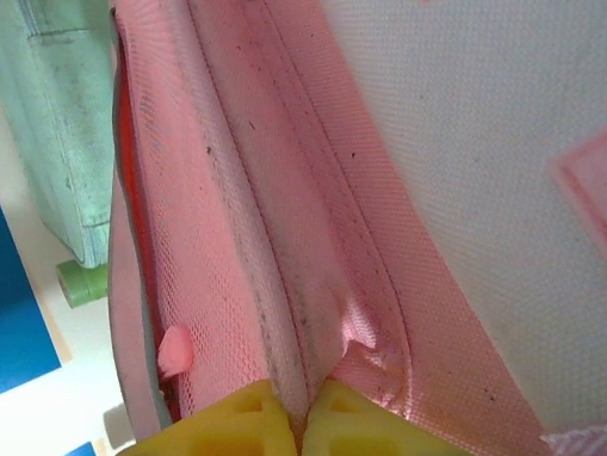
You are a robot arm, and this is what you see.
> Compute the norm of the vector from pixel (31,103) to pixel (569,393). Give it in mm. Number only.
439
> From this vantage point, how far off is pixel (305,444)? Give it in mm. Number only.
67
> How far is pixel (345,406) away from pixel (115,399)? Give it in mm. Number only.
690
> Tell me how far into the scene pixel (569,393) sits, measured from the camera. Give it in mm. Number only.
82
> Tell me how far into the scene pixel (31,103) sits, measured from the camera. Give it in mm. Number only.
393
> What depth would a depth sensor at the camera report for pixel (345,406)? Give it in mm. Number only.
80
